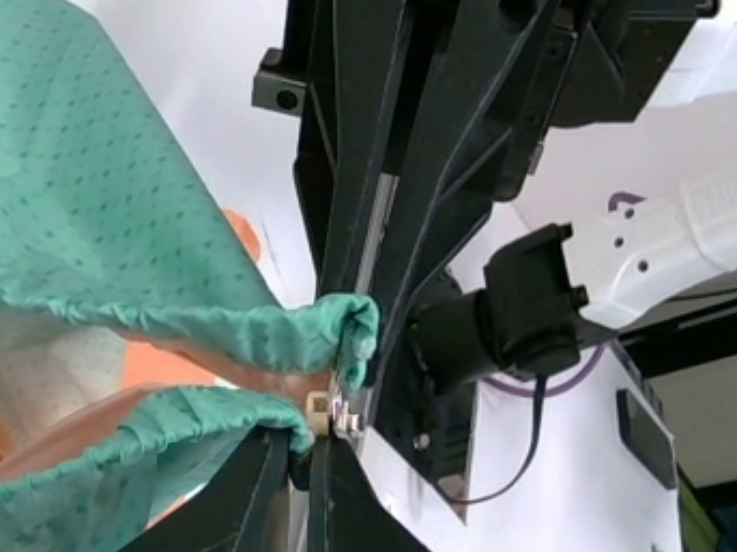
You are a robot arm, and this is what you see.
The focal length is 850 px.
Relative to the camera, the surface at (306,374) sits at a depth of 6.2 inches.
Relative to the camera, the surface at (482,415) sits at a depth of 27.3 inches.
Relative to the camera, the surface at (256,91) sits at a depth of 9.5 inches.
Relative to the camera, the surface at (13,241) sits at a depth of 10.5 inches.
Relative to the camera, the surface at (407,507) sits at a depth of 21.8 inches.
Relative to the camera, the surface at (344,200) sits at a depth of 6.7 inches.
